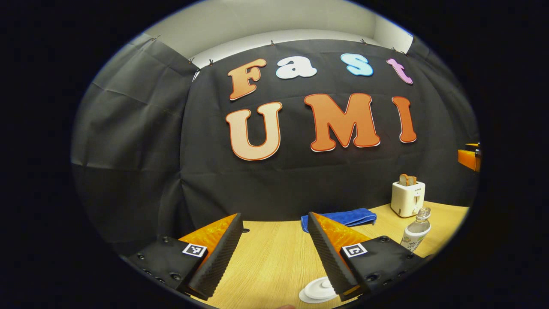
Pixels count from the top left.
Need depth of pixel x=362, y=206 from the camera. Answer in meters. Reply in plain English. -> Roughly 0.566 m.
Need depth of the table at x=275, y=253 from the camera. Answer in meters. Reply in plain English. -> Roughly 0.356 m.
Need depth of pixel x=366, y=151 from the camera. Answer in meters. Reply in plain English. -> Roughly 0.545 m.
Need depth of the blue towel at x=343, y=217 from the camera. Answer in meters. Reply in plain English. -> Roughly 0.518 m.
Need depth of pixel x=339, y=218 from the camera. Answer in meters. Reply in plain English. -> Roughly 0.522 m.
Need depth of pixel x=179, y=228 from the camera. Answer in meters. Reply in plain English. -> Roughly 0.521 m.
How far is pixel x=252, y=208 from me, looking through this camera? Answer in meters. Reply in plain English. -> About 0.671 m.
What depth does the camera see pixel x=220, y=199 at? Answer in meters. Reply in plain English. -> I'd say 0.677 m.
